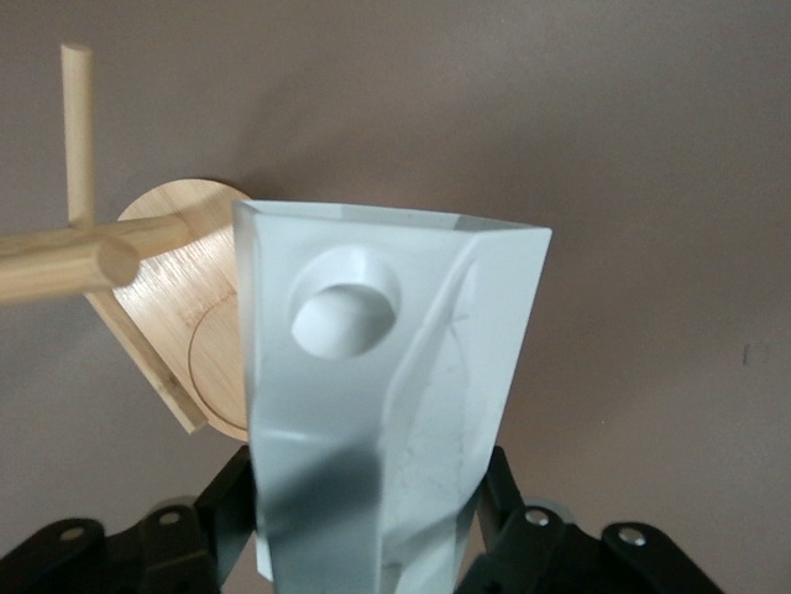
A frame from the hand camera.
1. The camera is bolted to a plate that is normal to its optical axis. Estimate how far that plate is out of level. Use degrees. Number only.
13
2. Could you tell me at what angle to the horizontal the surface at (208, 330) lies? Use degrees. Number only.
2
